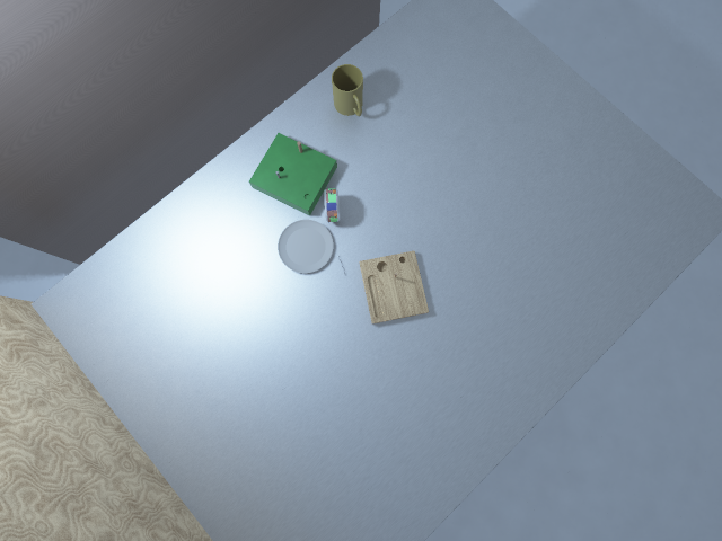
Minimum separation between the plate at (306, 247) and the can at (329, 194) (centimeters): 1.6
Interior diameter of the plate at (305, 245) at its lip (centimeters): 14.1
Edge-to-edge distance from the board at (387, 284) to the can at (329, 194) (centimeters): 11.6
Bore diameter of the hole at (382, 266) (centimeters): 2.7
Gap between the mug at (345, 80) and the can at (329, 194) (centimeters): 21.9
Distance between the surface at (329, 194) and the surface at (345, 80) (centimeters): 34.9
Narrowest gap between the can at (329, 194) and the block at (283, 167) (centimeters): 1.4
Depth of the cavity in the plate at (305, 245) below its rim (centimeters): 0.8
